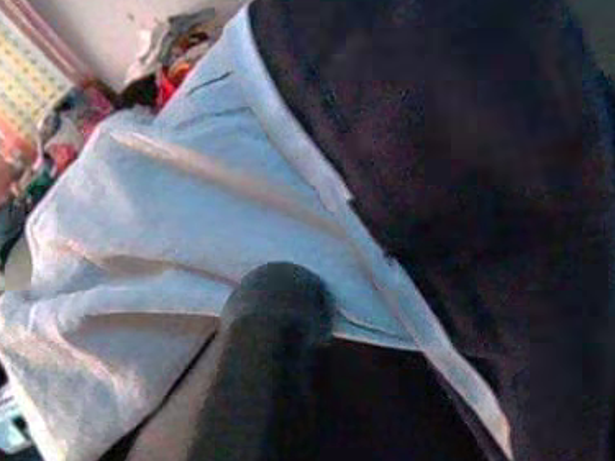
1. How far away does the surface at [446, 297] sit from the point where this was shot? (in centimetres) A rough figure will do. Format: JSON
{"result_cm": 9}
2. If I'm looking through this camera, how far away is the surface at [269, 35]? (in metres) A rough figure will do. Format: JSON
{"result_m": 0.12}
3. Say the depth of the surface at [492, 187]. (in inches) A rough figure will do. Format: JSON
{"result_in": 3}
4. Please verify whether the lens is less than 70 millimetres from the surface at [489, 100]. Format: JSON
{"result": false}
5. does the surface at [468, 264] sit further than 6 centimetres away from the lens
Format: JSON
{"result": true}
